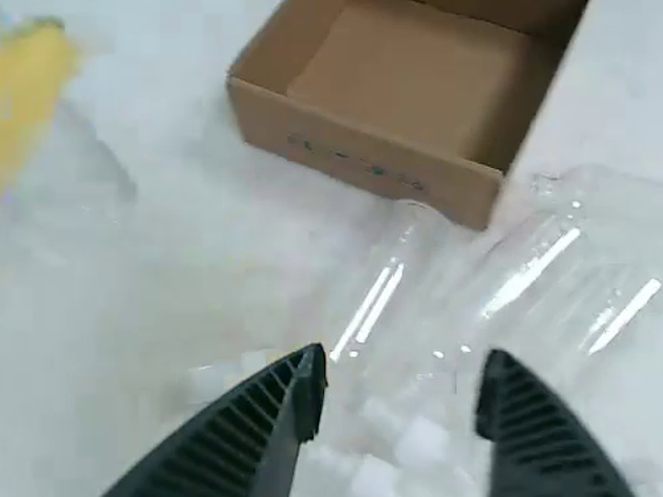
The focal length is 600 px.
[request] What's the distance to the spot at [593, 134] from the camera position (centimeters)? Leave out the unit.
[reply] 35.0
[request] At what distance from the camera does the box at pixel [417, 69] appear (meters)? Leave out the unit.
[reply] 0.388
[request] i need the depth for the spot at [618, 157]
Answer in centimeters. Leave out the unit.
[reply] 34.0
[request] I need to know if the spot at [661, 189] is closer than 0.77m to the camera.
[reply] Yes.
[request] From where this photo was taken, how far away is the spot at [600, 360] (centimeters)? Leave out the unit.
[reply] 28.4
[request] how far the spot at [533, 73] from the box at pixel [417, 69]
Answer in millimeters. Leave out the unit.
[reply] 73
